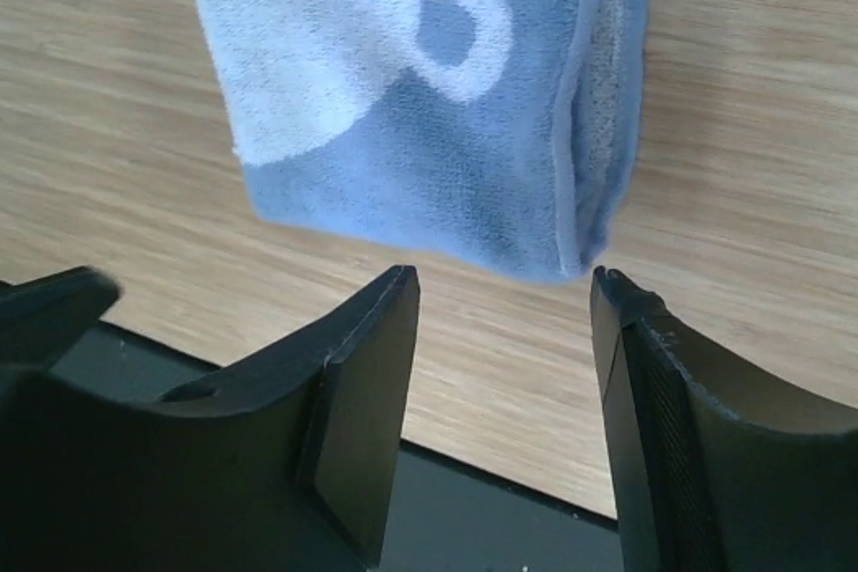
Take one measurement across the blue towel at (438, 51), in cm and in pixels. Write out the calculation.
Actual size ≈ 13.1 cm
Endpoints: (210, 51), (640, 51)
Apparent size = 640 - 210 = 430 px
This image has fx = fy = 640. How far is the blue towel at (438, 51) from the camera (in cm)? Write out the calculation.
Depth = focal length · actual size / apparent size = 640 · 13.1 / 430 = 19.5 cm
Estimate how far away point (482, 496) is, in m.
0.254
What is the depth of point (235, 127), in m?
0.210
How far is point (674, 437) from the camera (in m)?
0.080
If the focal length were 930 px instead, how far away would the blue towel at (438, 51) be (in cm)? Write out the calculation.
Depth = focal length · actual size / apparent size = 930 · 13.1 / 430 = 28.3 cm
